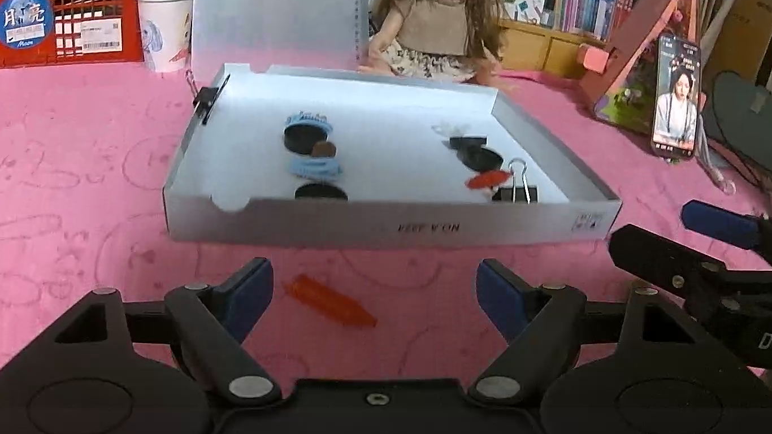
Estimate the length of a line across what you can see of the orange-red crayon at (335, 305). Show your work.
True span: about 4.7 cm
Edge pixels: (289, 282), (375, 325)
Apparent span = sqrt((375 - 289)^2 + (325 - 282)^2) = 96 px
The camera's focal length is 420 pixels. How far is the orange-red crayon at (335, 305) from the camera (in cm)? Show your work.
Depth = focal length * true span / apparent span = 420 * 4.7 / 96 = 20.6 cm
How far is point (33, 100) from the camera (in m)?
0.334
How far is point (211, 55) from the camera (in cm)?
44.4
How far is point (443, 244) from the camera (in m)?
0.250
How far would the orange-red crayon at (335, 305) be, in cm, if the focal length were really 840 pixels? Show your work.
Depth = focal length * true span / apparent span = 840 * 4.7 / 96 = 41.1 cm
